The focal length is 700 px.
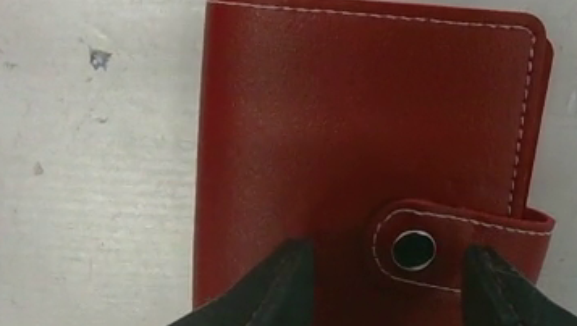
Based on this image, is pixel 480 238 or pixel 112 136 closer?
pixel 480 238

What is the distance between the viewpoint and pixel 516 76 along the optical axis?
5.73 inches

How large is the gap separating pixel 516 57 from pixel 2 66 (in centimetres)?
11.7

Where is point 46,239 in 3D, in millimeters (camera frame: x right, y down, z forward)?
(-59, 19, 183)

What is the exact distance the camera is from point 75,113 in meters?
0.175

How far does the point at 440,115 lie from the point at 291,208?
3.9cm

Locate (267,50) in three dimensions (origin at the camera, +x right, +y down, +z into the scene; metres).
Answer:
(-0.004, -0.024, 0.152)

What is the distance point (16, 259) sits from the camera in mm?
186

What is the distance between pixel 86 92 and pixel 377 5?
0.072m

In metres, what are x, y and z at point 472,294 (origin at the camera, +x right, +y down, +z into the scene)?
(0.033, 0.024, 0.123)

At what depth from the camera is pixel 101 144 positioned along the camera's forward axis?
0.176 metres

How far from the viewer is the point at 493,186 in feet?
0.498

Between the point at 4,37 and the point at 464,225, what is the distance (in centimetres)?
11.3

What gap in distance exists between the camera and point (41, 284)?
0.613 ft

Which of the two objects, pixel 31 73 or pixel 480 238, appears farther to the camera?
pixel 31 73

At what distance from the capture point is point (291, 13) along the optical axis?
149 millimetres

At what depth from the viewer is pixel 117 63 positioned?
0.171m

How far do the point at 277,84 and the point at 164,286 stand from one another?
6.4 centimetres

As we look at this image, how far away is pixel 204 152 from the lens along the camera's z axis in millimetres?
161

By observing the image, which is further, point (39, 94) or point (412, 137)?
point (39, 94)

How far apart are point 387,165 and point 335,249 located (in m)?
0.023
